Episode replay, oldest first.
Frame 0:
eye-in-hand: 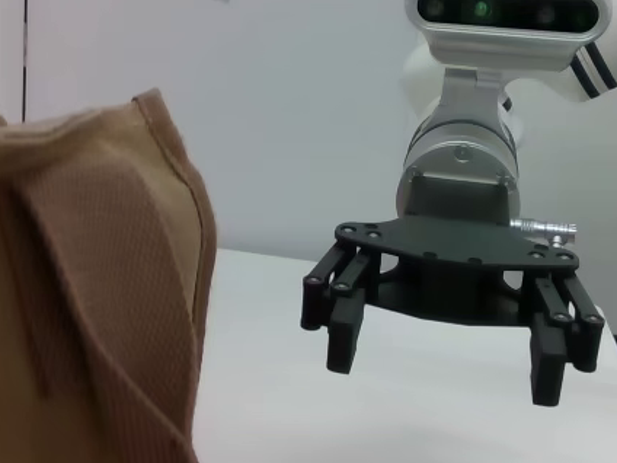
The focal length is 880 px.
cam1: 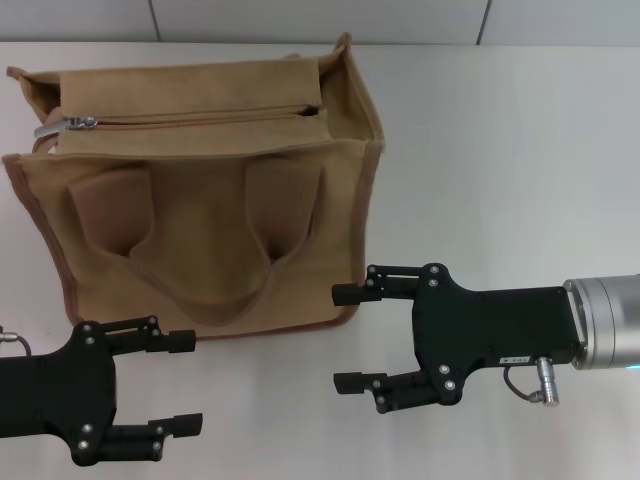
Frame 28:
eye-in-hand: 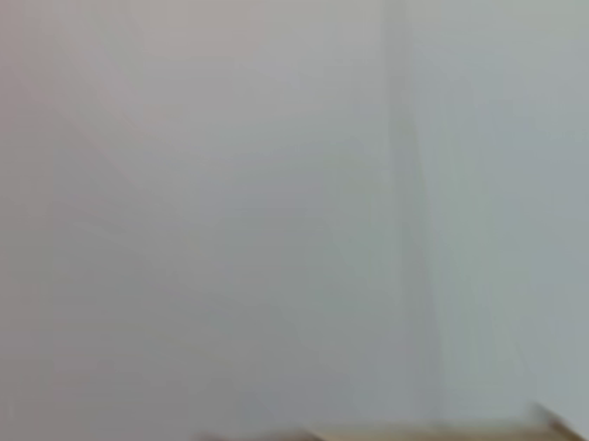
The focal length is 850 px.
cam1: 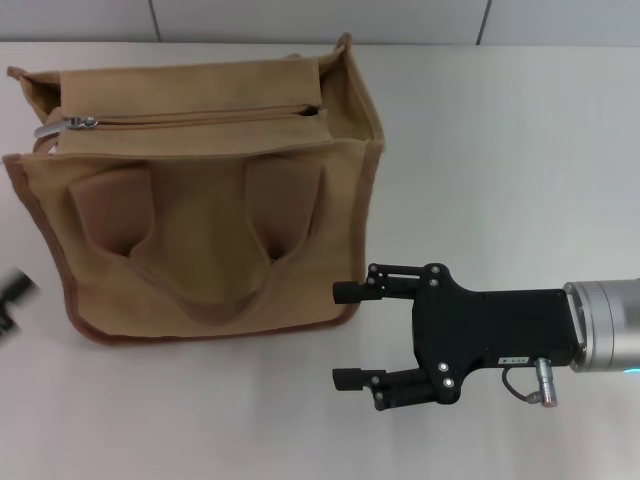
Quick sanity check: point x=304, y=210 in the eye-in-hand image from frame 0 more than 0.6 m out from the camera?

yes

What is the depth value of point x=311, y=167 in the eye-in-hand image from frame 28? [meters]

approximately 0.615 m

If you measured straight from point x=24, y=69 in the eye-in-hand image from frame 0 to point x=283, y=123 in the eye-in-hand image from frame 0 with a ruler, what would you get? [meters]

approximately 0.275 m

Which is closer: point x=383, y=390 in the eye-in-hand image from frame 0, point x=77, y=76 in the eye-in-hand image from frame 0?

point x=383, y=390 in the eye-in-hand image from frame 0

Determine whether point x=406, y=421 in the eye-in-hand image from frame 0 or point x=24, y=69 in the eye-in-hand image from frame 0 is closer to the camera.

point x=406, y=421 in the eye-in-hand image from frame 0

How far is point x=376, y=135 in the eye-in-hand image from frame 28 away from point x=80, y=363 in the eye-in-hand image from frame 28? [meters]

approximately 0.263 m

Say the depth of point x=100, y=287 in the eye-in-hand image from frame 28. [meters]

approximately 0.564 m

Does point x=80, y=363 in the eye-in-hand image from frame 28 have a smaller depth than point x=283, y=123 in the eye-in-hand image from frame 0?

yes

